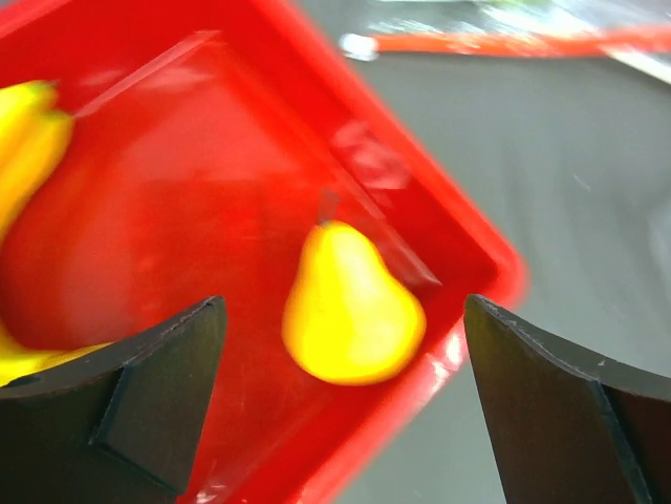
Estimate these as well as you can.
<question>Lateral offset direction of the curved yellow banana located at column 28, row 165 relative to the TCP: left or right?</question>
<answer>left</answer>
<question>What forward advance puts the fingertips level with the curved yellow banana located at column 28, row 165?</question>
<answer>around 0.109 metres</answer>
